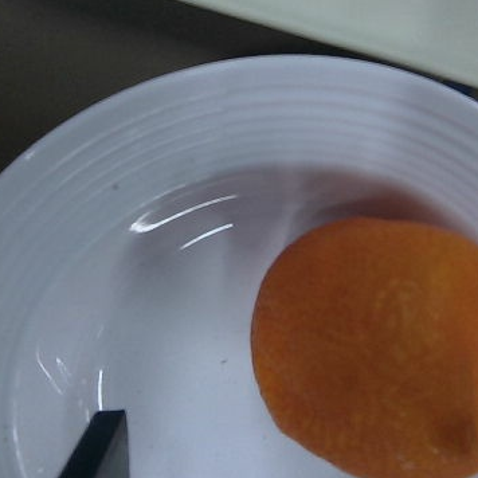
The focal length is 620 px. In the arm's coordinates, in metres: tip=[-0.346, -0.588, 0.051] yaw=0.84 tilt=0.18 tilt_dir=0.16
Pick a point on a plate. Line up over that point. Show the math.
Plate: at (34, 283)
Where the gripper would land: (311, 423)
Offset right in the picture ≈ -0.073 m
Offset up in the picture ≈ 0.033 m
Picture right, in the arm's axes = (cos(yaw), sin(yaw)) = (cos(0.84), sin(0.84)) = (0.667, 0.745)
Picture up, in the arm's axes = (-sin(yaw), cos(yaw)) = (-0.745, 0.667)
Move = offset right · picture right + offset up · picture up = -0.073 · (0.667, 0.745) + 0.033 · (-0.745, 0.667) = (-0.073, -0.032) m
Target = tip + move = (-0.346, -0.588) + (-0.073, -0.032) = (-0.419, -0.620) m
Length of the move = √((-0.073)² + (-0.032)²) = 0.080 m
Lined up before moving (within 0.02 m)? 0.080 ≥ 0.02, so no
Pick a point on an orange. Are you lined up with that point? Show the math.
Orange: at (395, 349)
Where the gripper would land: (311, 423)
Offset right in the picture ≈ 0.020 m
Offset up in the picture ≈ 0.021 m
Picture right, in the arm's axes = (cos(yaw), sin(yaw)) = (cos(0.84), sin(0.84)) = (0.667, 0.745)
Picture up, in the arm's axes = (-sin(yaw), cos(yaw)) = (-0.745, 0.667)
Move = offset right · picture right + offset up · picture up = 0.020 · (0.667, 0.745) + 0.021 · (-0.745, 0.667) = (-0.002, 0.029) m
Target = tip + move = (-0.346, -0.588) + (-0.002, 0.029) = (-0.348, -0.559) m
Length of the move = √((-0.002)² + 0.029²) = 0.029 m
Lined up (within 0.02 m)? 0.029 ≥ 0.02, so no
